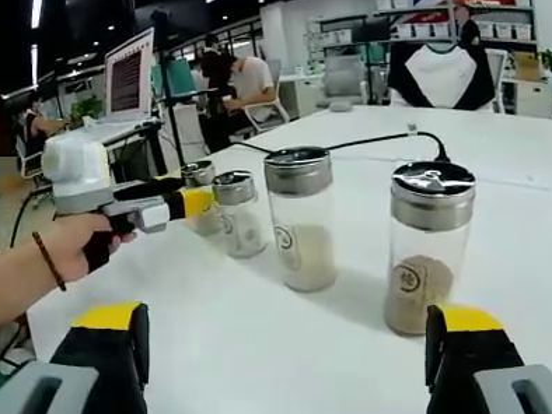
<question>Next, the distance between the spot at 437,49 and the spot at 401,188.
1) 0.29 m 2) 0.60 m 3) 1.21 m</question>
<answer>3</answer>
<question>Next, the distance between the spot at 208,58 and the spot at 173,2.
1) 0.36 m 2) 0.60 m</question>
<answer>2</answer>
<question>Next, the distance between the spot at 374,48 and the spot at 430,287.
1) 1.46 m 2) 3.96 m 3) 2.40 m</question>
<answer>2</answer>
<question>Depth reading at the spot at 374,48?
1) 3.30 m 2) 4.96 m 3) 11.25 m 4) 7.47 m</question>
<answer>1</answer>
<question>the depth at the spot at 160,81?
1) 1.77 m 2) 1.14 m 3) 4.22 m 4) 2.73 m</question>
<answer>1</answer>
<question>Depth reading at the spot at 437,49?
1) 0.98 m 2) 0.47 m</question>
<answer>1</answer>
